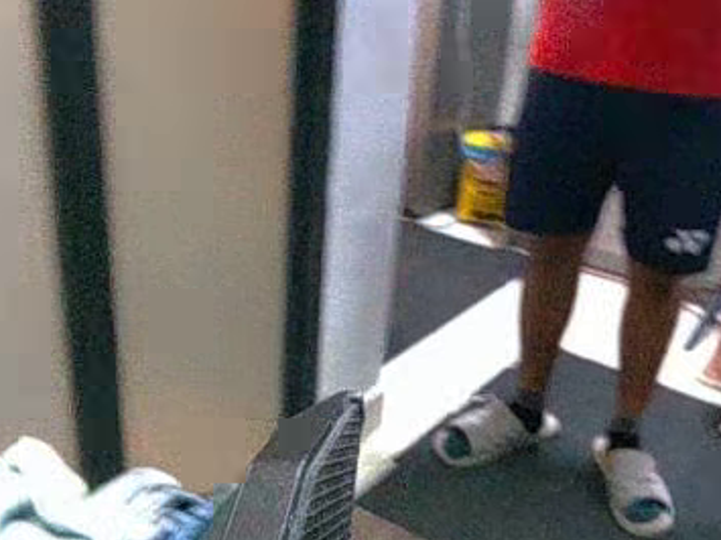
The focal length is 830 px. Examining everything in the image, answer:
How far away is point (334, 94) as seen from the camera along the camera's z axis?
1.161 meters

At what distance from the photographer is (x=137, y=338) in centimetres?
105.3

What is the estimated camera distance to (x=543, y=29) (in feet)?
3.981

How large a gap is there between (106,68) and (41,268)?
22.8 centimetres

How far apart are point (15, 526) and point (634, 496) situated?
113.7 centimetres

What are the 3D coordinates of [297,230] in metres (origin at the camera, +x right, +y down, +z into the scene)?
(-0.087, -0.055, 1.203)

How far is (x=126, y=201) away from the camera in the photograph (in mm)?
990

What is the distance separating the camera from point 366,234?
132.1 centimetres

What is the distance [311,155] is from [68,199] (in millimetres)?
346

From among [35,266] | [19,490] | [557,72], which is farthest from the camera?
[557,72]

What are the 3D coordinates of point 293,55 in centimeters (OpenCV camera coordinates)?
(-8.5, -27.9, 110.9)

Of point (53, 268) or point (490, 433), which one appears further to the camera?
point (490, 433)

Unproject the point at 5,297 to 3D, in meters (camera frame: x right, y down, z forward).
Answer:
(-0.371, 0.031, 0.919)

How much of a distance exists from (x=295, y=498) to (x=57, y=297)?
0.938 meters

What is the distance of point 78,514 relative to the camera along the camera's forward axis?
38.6cm

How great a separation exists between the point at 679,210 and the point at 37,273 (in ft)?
2.823

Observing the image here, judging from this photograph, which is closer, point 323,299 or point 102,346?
point 102,346

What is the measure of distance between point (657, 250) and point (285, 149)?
0.575m

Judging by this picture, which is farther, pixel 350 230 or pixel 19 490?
pixel 350 230

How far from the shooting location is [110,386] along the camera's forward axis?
3.404 ft

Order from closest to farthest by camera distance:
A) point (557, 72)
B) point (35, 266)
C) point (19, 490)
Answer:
1. point (19, 490)
2. point (35, 266)
3. point (557, 72)

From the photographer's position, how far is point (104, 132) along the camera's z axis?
3.107ft

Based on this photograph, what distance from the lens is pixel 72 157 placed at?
0.929m
